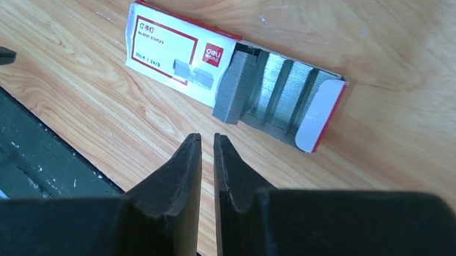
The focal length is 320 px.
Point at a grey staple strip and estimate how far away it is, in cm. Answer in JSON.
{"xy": [237, 81], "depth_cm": 15.4}
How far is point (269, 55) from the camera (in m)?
0.153
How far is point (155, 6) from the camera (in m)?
0.182
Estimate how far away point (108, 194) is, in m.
0.252
